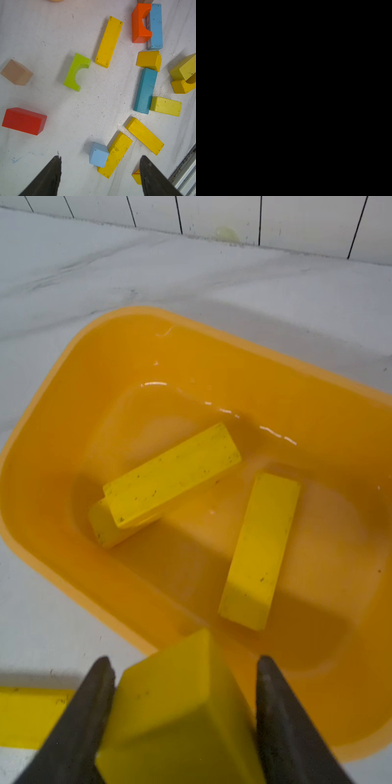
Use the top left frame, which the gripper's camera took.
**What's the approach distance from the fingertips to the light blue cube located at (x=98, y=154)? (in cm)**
8.0 cm

